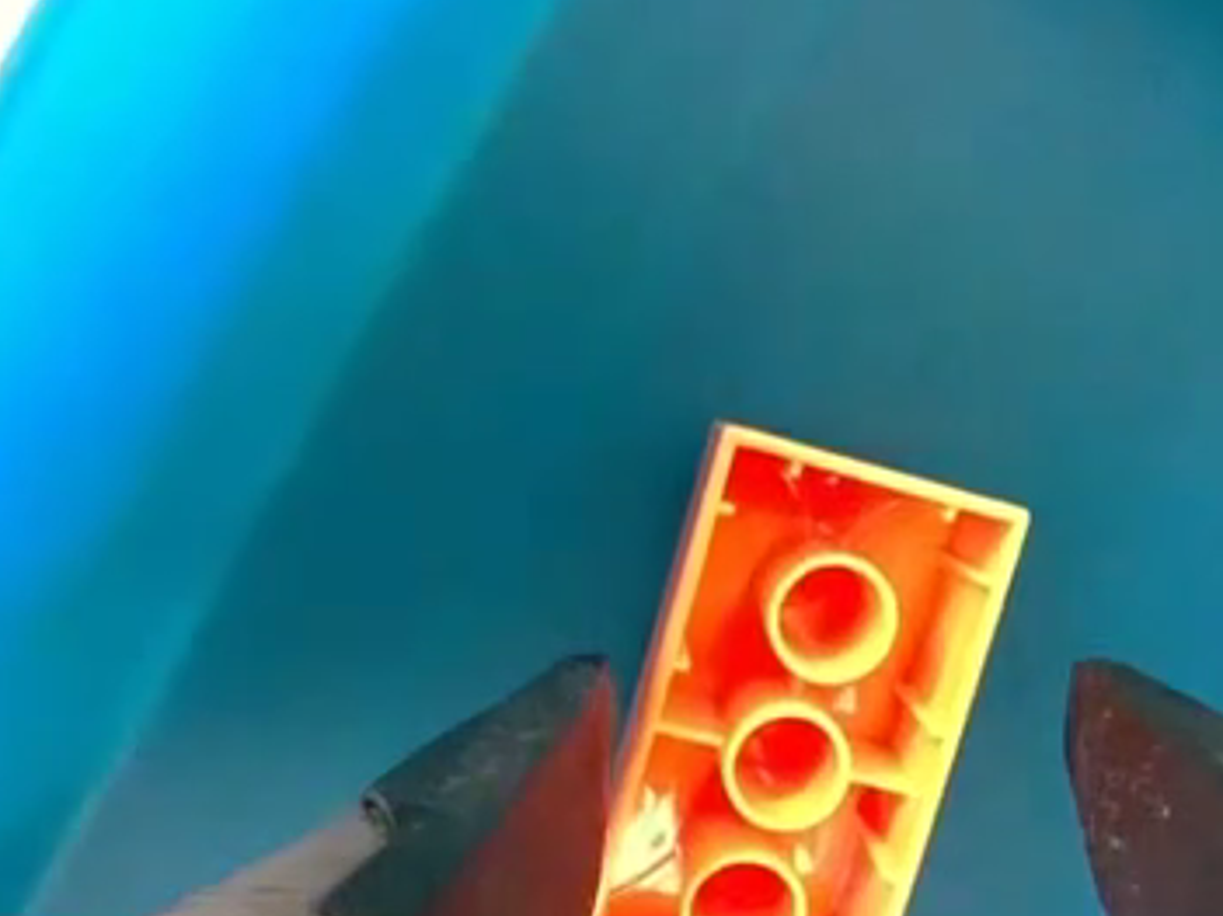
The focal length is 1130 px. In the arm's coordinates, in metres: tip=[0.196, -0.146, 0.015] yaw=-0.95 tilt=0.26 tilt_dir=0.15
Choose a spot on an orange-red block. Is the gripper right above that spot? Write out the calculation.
Orange-red block: at (803, 757)
Spot straight below the gripper: (844, 691)
Gap right in the picture: about -0.004 m
Gap up in the picture: about -0.008 m
Picture right, in the arm's axes = (cos(yaw), sin(yaw)) = (cos(-0.95), sin(-0.95)) = (0.582, -0.813)
Picture up, in the arm's axes = (-sin(yaw), cos(yaw)) = (0.813, 0.582)
Move = gap right * picture right + gap up * picture up = -0.004 * (0.582, -0.813) + (-0.008) * (0.813, 0.582) = (-0.009, -0.001) m
Target = tip + move = (0.196, -0.146) + (-0.009, -0.001) = (0.187, -0.147) m
Distance to move = sqrt((-0.009)^2 + (-0.001)^2) = 0.009 m
Lined up (within 0.02 m)? 0.009 < 0.02, so yes
